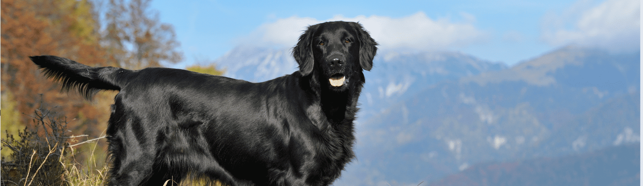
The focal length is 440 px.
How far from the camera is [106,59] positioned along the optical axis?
32.1 meters

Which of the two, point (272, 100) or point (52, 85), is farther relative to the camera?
point (52, 85)

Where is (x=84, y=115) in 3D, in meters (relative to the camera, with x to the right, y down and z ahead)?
(-15.18, 1.47, 28.34)

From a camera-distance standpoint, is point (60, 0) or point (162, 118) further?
point (60, 0)

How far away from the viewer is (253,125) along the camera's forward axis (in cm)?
402

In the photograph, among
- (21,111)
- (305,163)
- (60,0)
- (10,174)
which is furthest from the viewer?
(60,0)

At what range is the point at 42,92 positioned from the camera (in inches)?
988

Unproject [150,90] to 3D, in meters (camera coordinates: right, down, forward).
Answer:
(-1.57, -0.02, 4.08)

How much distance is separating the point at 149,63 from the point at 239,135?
33.4 m

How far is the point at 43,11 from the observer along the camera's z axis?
2828 cm

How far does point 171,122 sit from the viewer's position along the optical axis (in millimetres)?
4023

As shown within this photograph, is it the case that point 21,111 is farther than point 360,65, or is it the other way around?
point 21,111

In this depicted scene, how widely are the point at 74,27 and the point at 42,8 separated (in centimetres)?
347

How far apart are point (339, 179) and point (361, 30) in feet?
4.67

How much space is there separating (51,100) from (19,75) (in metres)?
2.36

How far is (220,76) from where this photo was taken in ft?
14.4

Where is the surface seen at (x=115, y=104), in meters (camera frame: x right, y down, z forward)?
(-1.92, 0.10, 4.12)

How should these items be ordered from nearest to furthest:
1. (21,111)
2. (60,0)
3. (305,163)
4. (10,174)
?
(305,163), (10,174), (21,111), (60,0)

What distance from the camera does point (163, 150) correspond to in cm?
402

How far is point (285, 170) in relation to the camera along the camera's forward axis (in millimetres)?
3902

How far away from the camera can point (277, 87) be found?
411 centimetres

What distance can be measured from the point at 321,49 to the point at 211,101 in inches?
44.8

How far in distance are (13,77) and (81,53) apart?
4430mm
